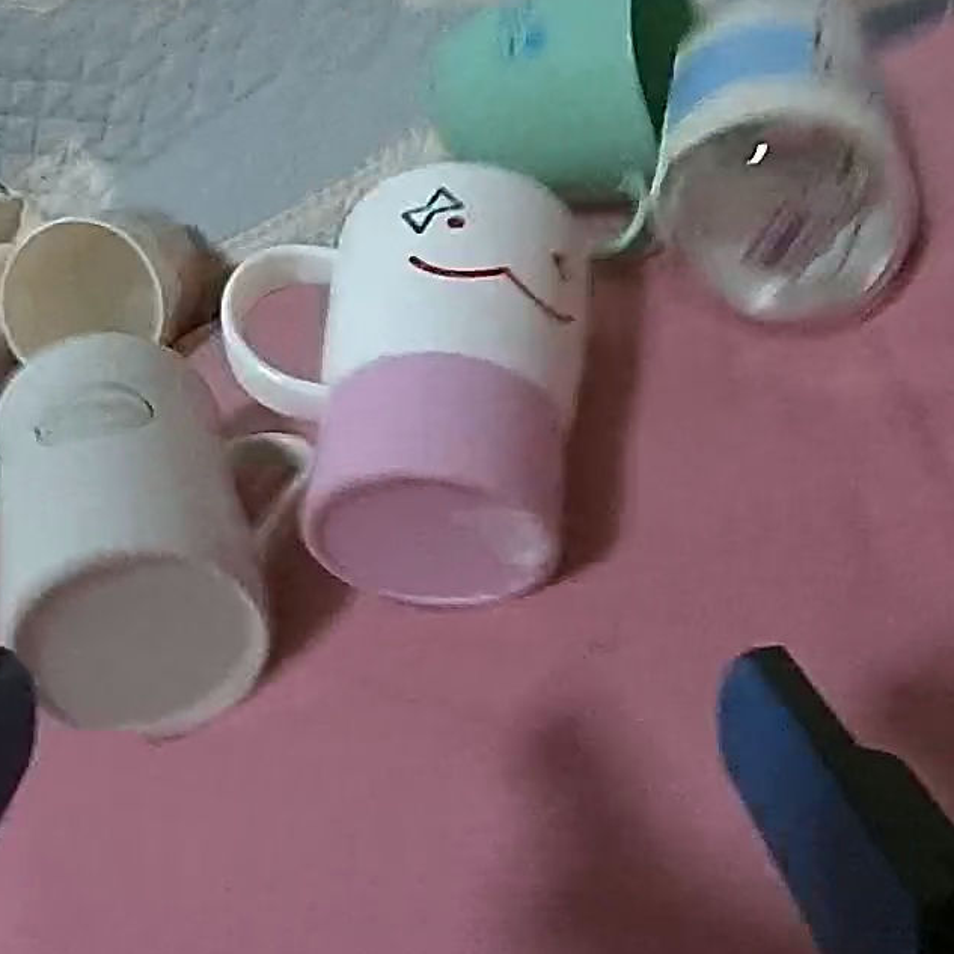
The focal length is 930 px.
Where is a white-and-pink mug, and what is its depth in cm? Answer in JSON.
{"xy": [440, 397], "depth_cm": 21.8}
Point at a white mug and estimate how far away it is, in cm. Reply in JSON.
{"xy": [131, 594], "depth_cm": 22.6}
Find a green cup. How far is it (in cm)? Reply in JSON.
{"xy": [558, 85], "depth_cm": 29.9}
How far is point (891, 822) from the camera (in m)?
0.073
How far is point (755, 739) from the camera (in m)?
0.099
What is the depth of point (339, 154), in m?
0.468
